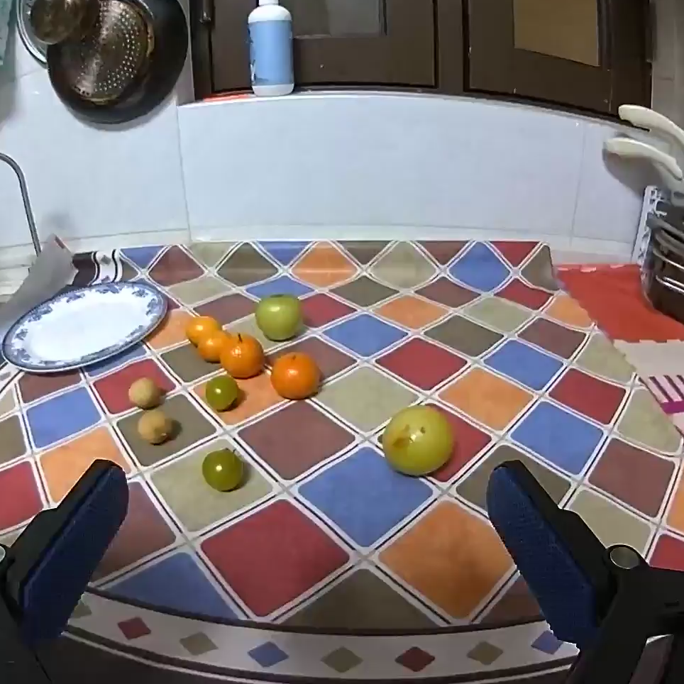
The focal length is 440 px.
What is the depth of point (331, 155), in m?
0.562
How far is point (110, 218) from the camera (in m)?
0.627
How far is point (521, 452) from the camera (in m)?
0.303
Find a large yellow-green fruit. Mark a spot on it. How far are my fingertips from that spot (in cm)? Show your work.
Where the fingertips would meet: pixel (310, 452), depth ≈ 12.9 cm
Large yellow-green fruit: pixel (418, 440), depth ≈ 27.3 cm
Ahead = object depth − fingertip depth = 27.3 − 12.9 = 14.4 cm
Right of the fingertips ≈ 7.2 cm
Down from the fingertips ≈ 3.4 cm
Distance = √(ahead² + right² + down²) = √(14.4² + 7.2² + 3.4²) = 16.5 cm
